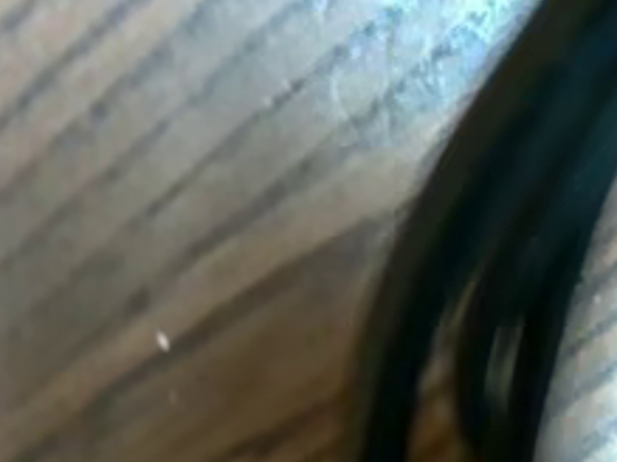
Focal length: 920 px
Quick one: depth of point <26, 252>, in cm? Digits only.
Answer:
11
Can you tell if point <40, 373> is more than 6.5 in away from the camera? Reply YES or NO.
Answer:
NO
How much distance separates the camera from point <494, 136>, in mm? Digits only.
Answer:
100
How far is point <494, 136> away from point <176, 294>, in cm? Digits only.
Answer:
4
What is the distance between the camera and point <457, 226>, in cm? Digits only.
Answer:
10
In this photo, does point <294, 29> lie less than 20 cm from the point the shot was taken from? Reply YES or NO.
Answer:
YES
